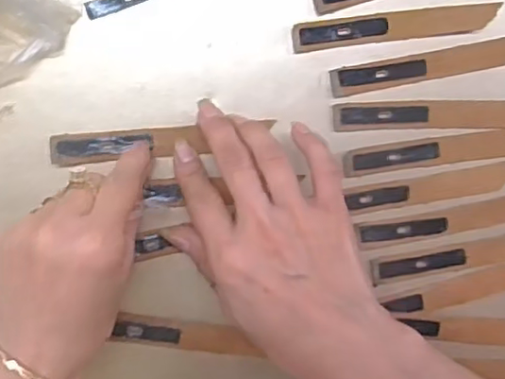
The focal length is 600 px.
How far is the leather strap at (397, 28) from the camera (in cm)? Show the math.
Endpoints: (291, 38), (496, 14)
Actual size ≈ 12.3 cm
Size in pixels = √((496 - 291)² + (38 - 14)²) = 206 px
Depth = focal length · actual size / size in pixels = 600 · 12.3 / 206 = 35.8 cm
